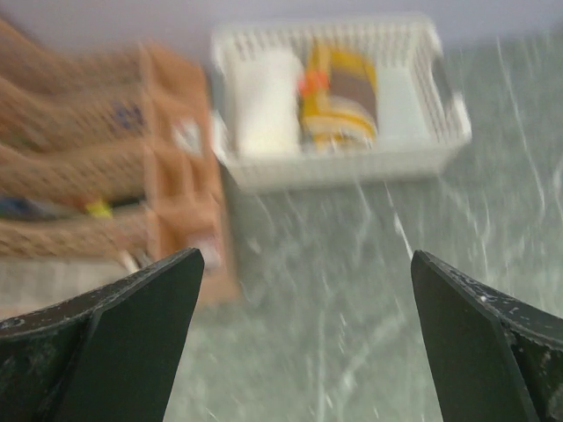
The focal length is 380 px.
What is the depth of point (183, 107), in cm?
48.0
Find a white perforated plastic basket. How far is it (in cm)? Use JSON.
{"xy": [424, 120], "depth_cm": 53.8}
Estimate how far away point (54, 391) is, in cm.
6.9
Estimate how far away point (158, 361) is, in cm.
11.3
